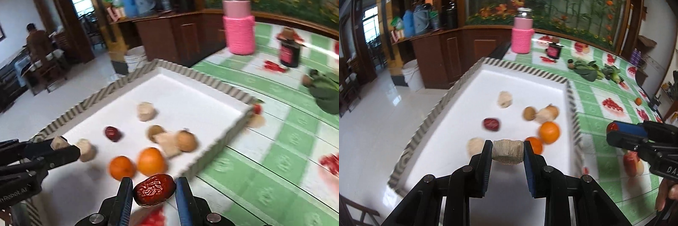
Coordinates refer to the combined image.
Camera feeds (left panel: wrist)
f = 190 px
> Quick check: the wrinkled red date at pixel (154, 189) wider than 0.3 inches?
Yes.
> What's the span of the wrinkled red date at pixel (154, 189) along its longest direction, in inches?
1.1
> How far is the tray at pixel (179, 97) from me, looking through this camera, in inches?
12.5
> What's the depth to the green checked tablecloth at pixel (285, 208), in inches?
5.9
